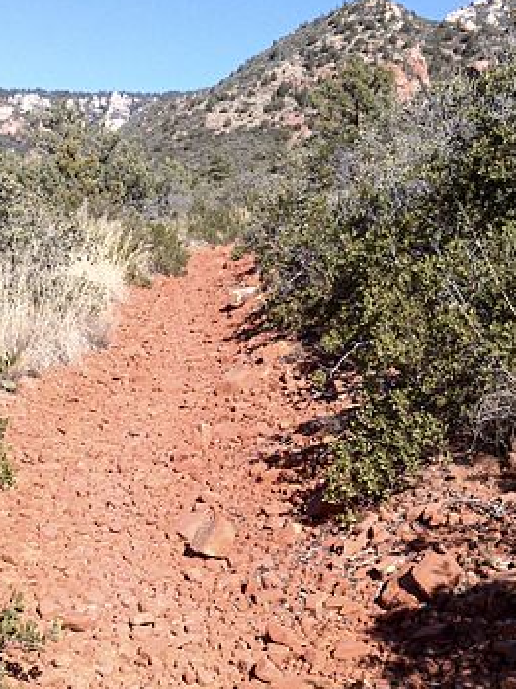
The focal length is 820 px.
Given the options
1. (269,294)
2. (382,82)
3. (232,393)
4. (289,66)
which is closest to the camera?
(232,393)

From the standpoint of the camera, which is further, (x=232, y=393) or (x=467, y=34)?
(x=467, y=34)

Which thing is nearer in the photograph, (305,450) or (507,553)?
(507,553)

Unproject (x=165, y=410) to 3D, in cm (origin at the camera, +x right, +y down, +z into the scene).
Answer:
(-72, 52, 630)

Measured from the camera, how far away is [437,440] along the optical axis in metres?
4.26

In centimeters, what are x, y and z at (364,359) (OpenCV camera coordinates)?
(67, 10, 522)

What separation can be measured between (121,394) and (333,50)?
138ft

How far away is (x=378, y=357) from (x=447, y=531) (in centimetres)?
140

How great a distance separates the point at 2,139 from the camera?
1767 inches

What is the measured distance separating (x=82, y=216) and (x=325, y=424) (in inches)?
277

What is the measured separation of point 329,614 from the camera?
346cm

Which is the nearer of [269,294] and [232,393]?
[232,393]

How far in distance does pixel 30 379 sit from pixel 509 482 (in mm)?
4216

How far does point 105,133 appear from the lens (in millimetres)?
16873

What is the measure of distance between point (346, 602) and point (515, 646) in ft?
2.61

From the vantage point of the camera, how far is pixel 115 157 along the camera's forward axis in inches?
646

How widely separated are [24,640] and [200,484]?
2.10 m

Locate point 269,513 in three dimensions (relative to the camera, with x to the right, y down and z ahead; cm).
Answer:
(6, 92, 442)

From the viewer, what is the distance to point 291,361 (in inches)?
266

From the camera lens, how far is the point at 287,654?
3.25 m

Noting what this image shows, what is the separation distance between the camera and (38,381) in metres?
6.75

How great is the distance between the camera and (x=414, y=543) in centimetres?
375

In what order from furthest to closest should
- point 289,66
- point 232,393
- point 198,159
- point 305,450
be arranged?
point 289,66 > point 198,159 > point 232,393 > point 305,450
